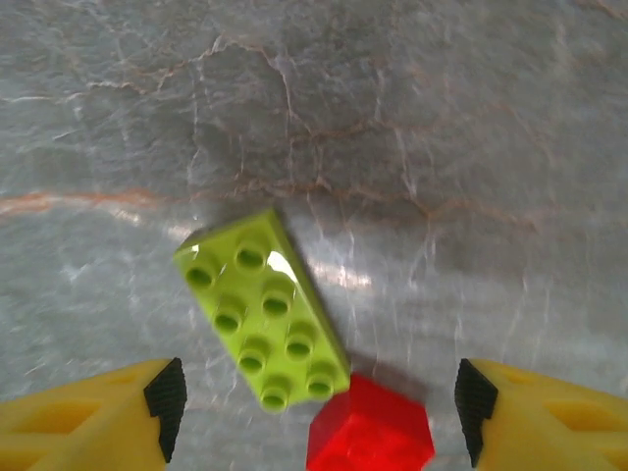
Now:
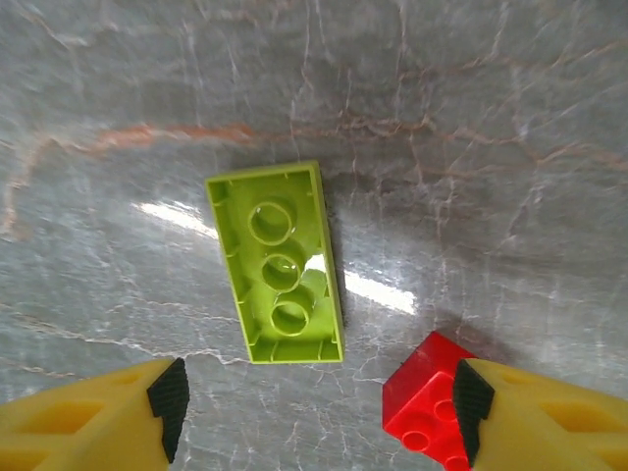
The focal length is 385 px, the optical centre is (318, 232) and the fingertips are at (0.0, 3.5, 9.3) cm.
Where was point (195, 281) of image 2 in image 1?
[113, 339]
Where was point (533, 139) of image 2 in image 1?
[422, 195]
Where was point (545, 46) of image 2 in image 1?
[422, 111]
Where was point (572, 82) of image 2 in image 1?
[451, 143]
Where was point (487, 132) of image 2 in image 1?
[379, 190]
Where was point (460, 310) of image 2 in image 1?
[374, 353]
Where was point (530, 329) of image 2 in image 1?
[440, 366]
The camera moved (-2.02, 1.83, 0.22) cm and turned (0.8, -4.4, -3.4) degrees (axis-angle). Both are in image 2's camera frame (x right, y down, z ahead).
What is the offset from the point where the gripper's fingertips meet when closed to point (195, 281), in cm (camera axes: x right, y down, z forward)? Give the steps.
In image 1: (113, 339)
Lens distortion: small
Without the rotation = (113, 339) rotated by (-0.8, 4.4, 3.4) degrees = (143, 330)
Disparity in x = 143 - 195 = -52 px
Pixels from centre = 143 - 318 = -175 px
Depth = (focal length * move right - pixels from centre * move ahead) / disparity = (385 * (-2.02) - (-175) * 0.22) / (-52) = (-777.7 - (-38.5)) / (-52) = -739.2 / (-52) = 14.2 cm
Right of the camera = (x - centre x) * depth / focal length = (195 - 318) * 14.2 / 385 = -4.5 cm
Down from the camera = (y - centre y) * depth / focal length = (281 - 232) * 14.2 / 385 = 1.8 cm
Offset = (right, down, depth) - fingertips = (-4.5, 1.8, 14.2) - (0.0, 3.5, 9.3) = (-4.5, -1.7, 4.9) cm
Between the fingers? no
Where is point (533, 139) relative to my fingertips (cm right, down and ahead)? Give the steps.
In image 1: (422, 195)
Lens distortion: small
Without the rotation = (422, 195) rotated by (-0.8, 4.4, 3.4) degrees = (456, 207)
Disparity in x = 456 - 533 = -77 px
Pixels from centre = 456 - 318 = 138 px
Depth = (focal length * move right - pixels from centre * move ahead) / disparity = (385 * (-2.02) - 138 * 0.22) / (-77) = (-777.7 - 30.36) / (-77) = -808.06 / (-77) = 10.5 cm
Right of the camera = (x - centre x) * depth / focal length = (533 - 318) * 10.5 / 385 = 5.9 cm
Down from the camera = (y - centre y) * depth / focal length = (139 - 232) * 10.5 / 385 = -2.5 cm
Offset = (right, down, depth) - fingertips = (5.9, -2.5, 10.5) - (0.0, 3.5, 9.3) = (5.9, -6.0, 1.2) cm
Between the fingers? no
